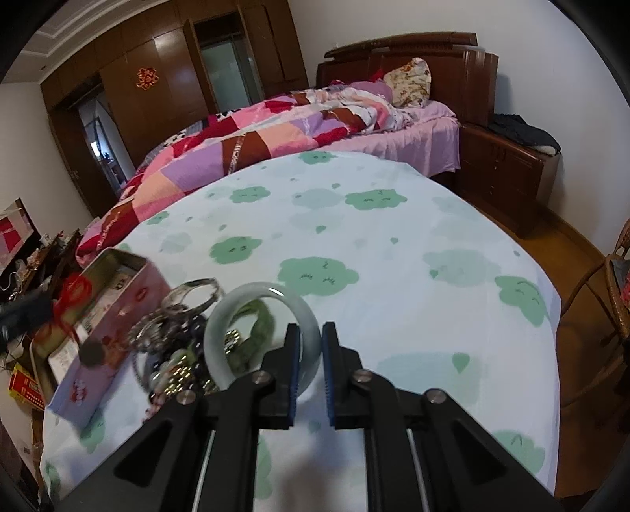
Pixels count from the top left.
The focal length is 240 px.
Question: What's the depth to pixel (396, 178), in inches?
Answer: 11.1in.

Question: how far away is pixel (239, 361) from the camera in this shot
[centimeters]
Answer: 15.3cm.

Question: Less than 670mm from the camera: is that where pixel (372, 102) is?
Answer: No.

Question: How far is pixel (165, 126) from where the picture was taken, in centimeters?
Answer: 231.3cm.

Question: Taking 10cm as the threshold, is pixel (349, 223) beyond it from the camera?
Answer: Yes.

